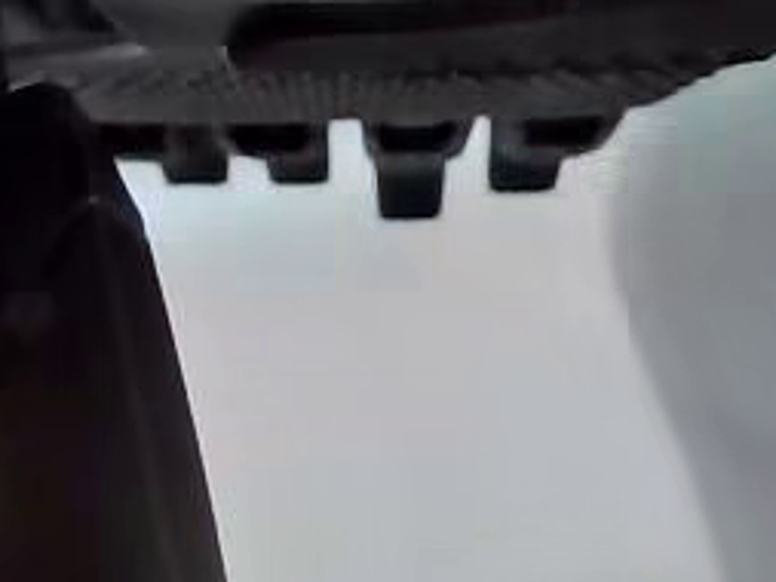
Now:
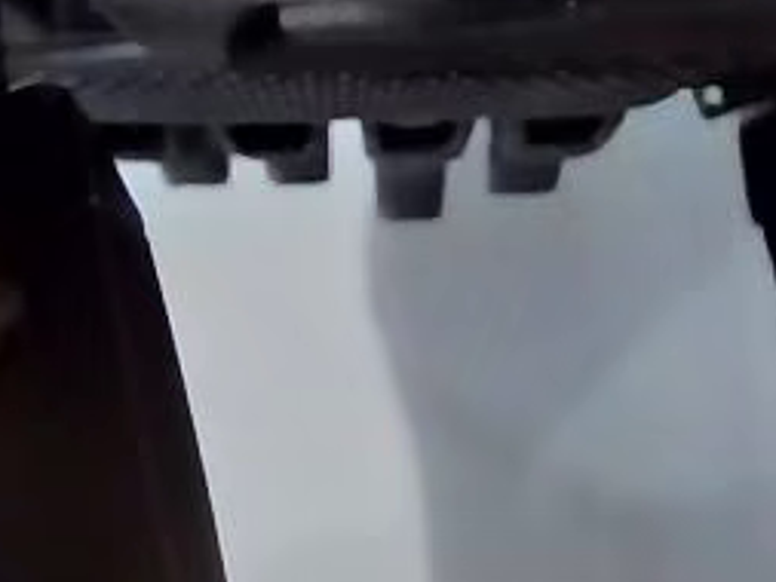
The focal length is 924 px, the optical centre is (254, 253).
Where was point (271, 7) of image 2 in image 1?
on the gripper
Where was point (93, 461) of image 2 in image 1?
on the gripper
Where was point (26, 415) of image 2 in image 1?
on the gripper
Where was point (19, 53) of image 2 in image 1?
on the gripper
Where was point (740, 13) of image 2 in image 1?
on the gripper
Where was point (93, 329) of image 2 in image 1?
on the gripper
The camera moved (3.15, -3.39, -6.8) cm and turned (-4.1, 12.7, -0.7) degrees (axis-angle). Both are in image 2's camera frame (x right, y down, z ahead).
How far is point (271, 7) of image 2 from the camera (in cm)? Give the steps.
Same point in image 1: it moves with the camera, so can't triangulate
Depth by eye ≈ 7.5 cm
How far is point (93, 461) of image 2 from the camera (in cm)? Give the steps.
Same point in image 1: it moves with the camera, so can't triangulate
Depth by eye ≈ 6.5 cm
